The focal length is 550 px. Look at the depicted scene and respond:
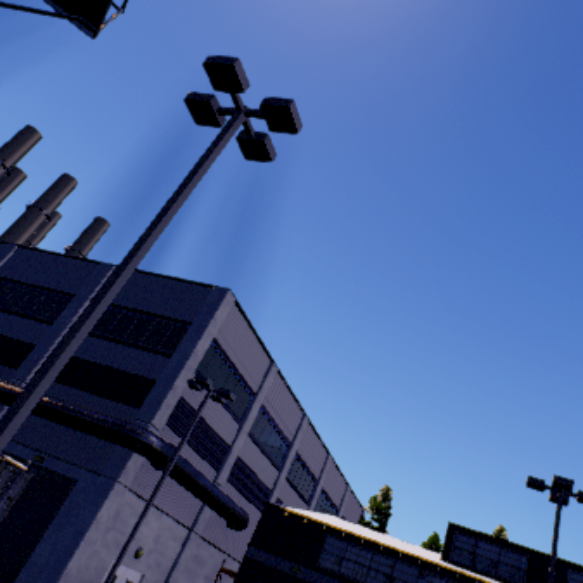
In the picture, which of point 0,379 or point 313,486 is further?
point 313,486

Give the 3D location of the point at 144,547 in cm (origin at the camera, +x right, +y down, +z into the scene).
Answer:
(-654, 1161, 2918)

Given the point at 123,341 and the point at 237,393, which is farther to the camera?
the point at 237,393

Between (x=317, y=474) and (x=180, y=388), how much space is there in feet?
75.9

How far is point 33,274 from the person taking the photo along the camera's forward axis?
35.8m

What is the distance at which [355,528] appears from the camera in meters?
36.3

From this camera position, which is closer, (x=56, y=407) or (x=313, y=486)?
(x=56, y=407)

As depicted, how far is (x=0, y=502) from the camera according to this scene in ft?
25.4

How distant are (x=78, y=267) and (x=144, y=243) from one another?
27.8m

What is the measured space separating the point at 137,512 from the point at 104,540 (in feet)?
6.13

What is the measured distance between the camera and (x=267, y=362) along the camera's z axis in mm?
36312

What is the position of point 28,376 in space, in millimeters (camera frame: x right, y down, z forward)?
(-12943, 3877, 30927)

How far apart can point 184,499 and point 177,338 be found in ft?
27.2

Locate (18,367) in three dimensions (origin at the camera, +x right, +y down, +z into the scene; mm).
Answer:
(-13821, 3529, 31744)

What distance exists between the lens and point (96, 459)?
27203mm

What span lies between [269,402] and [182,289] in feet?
34.1

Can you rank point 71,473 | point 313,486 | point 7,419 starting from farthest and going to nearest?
point 313,486, point 71,473, point 7,419

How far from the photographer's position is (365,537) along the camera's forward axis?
1216 inches

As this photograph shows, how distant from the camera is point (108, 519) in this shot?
2611 centimetres

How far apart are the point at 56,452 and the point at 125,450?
358 cm

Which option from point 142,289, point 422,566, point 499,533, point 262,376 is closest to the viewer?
point 422,566

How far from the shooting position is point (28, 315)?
33.8 meters

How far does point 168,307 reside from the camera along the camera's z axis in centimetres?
3122
